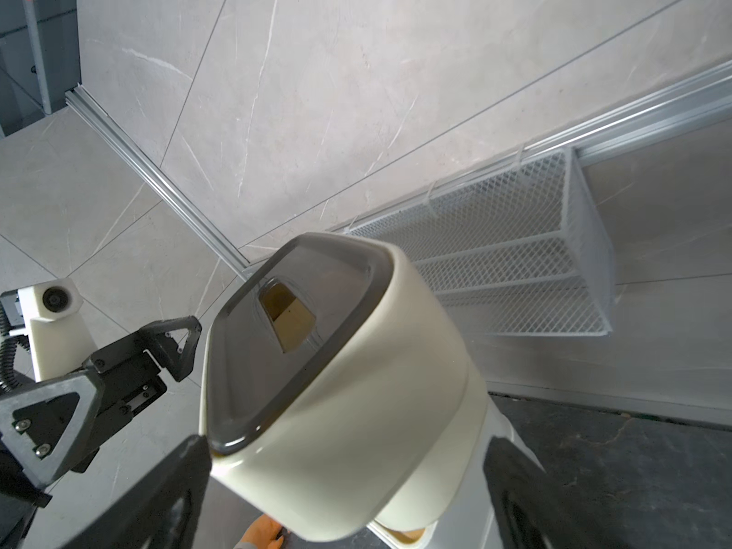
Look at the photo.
Q: Could you estimate how far the point at column 716, row 113 is from the camera?
A) 59 millimetres
B) 115 millimetres
C) 224 millimetres
D) 30 millimetres
A: C
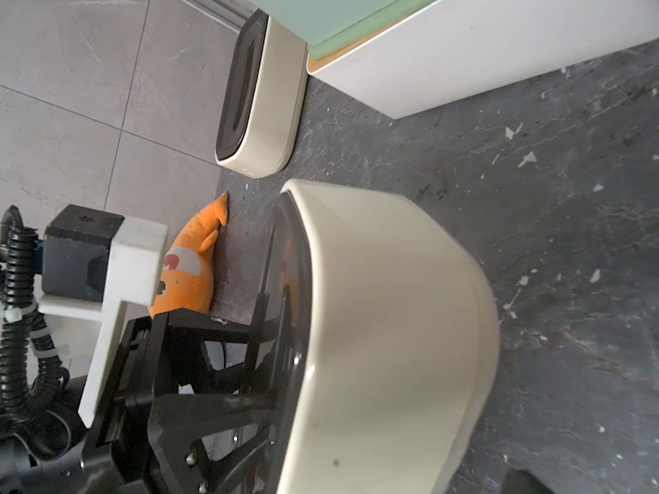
Q: Could you estimate how far the point at column 42, row 191 is from the camera?
A) 1961 millimetres
B) 639 millimetres
C) 1119 millimetres
D) 364 millimetres
A: B
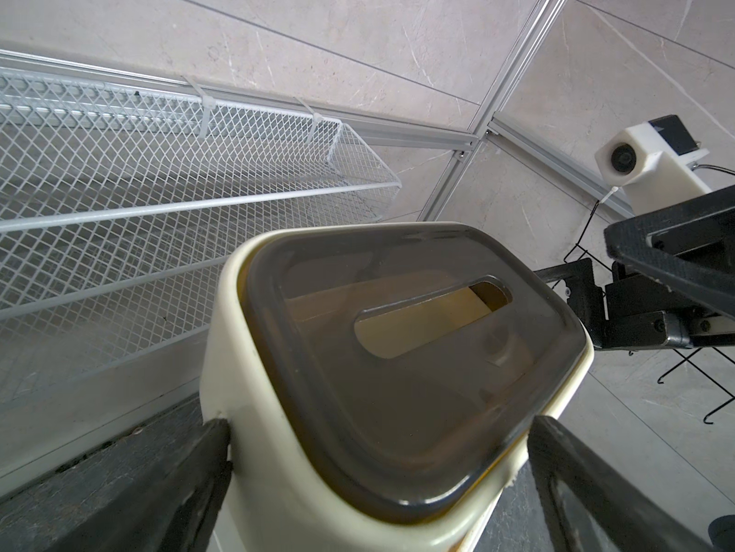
Q: Could you estimate how far the point at column 433, row 120 is from the camera?
A) 858 millimetres
B) 537 millimetres
C) 210 millimetres
D) 336 millimetres
A: B
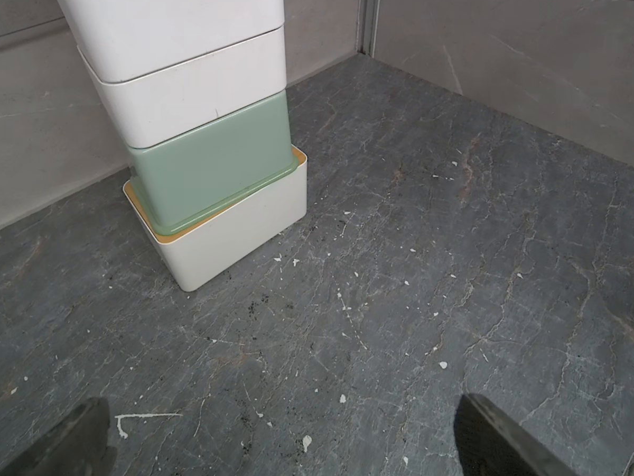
Q: Could you estimate how far the point at column 498, row 348 is from the camera?
A) 658 millimetres
B) 406 millimetres
A: B
